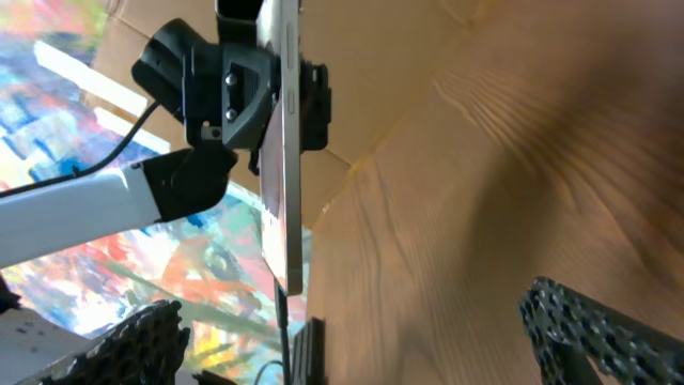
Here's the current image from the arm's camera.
Camera-to-point at (157, 255) range? Spell it out.
One hundred two centimetres

Tell me the distance from the viewpoint to the point at (338, 76). Spell it out.
Seventy-six centimetres

Does the point at (383, 295) sit beyond the 29 centimetres mark from the camera?
Yes

Does the camera see the point at (149, 131) from a shorter distance than the point at (561, 127)?
No

What is the distance between the camera and the point at (258, 257)? Spell it out.
One hundred two centimetres

Depth reading at the point at (229, 309)? Spell it out.
One hundred twelve centimetres

